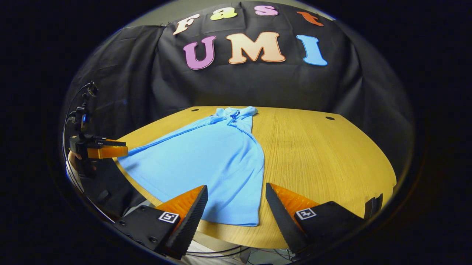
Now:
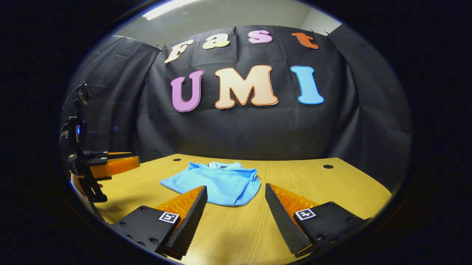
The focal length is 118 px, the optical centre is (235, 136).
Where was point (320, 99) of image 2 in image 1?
[324, 62]
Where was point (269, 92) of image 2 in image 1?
[277, 52]
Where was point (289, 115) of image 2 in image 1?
[296, 70]
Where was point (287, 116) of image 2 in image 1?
[294, 71]
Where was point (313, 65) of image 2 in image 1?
[318, 37]
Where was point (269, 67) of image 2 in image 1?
[276, 34]
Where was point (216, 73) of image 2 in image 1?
[227, 37]
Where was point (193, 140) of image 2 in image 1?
[209, 93]
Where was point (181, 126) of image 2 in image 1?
[196, 81]
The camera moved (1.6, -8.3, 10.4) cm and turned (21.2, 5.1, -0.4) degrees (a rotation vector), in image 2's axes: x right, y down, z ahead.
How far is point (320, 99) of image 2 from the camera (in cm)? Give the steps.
Same point in image 1: (324, 62)
Lens distortion: too large to triangulate
Depth: about 51.6 cm
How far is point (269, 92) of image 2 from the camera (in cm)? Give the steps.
Same point in image 1: (277, 52)
Lens distortion: too large to triangulate
Depth: about 59.6 cm
